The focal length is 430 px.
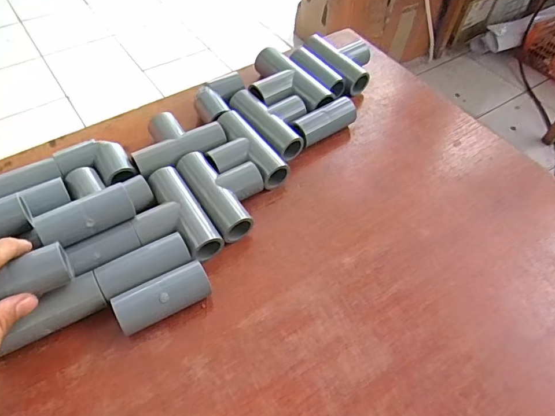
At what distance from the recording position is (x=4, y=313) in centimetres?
25.3

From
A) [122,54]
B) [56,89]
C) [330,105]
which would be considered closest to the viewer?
[330,105]

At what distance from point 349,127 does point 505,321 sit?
23.4cm

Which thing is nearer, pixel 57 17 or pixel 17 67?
pixel 17 67

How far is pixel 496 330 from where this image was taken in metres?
0.34

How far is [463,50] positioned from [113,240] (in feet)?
6.14

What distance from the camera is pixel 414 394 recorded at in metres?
0.30

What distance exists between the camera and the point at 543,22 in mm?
1689

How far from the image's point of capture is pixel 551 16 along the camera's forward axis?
65.96 inches

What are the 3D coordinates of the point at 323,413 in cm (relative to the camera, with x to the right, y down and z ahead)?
(3.0, 13.8, 29.1)

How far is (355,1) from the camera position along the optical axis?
4.699ft

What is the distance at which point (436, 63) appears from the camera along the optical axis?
1.66 metres

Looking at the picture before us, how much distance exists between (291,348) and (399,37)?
1517 millimetres

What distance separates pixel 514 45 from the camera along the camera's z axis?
166.3 centimetres

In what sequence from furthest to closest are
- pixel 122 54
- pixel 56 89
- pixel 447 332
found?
1. pixel 122 54
2. pixel 56 89
3. pixel 447 332

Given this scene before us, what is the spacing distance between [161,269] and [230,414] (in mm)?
112

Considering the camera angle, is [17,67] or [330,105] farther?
[17,67]

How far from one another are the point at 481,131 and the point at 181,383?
39.4cm

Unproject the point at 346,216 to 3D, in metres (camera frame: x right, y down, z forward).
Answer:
(0.062, 0.007, 0.390)

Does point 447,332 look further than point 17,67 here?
No

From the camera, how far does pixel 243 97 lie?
0.44 meters

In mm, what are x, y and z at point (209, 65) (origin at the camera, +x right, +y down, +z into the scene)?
(-256, -538, 1606)

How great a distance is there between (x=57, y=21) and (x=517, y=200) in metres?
1.97
